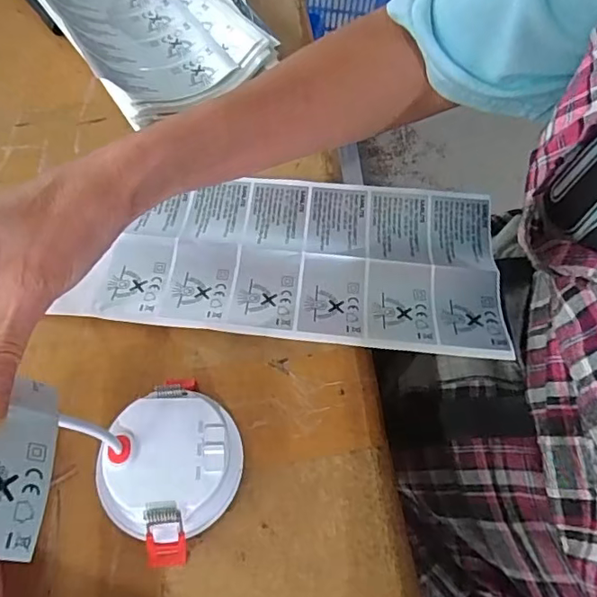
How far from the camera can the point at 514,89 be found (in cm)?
29.8

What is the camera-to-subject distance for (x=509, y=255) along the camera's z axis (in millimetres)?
402

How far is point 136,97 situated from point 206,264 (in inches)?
5.76

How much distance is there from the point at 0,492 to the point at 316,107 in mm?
235

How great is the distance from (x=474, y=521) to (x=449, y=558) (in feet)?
0.181

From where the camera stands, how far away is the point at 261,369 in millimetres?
311

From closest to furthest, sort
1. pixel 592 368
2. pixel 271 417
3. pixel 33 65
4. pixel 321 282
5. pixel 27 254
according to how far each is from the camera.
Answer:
pixel 27 254 → pixel 592 368 → pixel 271 417 → pixel 321 282 → pixel 33 65

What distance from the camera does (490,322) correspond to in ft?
1.080

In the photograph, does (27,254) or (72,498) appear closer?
(27,254)

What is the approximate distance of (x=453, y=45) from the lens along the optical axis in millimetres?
288

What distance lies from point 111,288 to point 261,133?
0.464 feet

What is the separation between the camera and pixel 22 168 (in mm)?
380

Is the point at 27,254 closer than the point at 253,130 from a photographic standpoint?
Yes

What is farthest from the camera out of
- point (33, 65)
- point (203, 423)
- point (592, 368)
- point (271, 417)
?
point (33, 65)

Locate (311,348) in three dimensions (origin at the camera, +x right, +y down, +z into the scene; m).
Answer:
(0.007, 0.029, 0.316)

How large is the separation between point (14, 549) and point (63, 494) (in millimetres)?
84

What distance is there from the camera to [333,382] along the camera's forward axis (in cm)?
30.9

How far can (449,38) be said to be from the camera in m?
0.288

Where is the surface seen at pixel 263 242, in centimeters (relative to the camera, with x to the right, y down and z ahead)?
(-2.4, -3.8, 35.0)

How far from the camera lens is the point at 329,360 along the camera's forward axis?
0.315m

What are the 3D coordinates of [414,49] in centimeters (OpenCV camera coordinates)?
(6.9, -14.9, 30.3)

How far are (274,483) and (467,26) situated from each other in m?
0.263

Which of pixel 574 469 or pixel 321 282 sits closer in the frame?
pixel 574 469
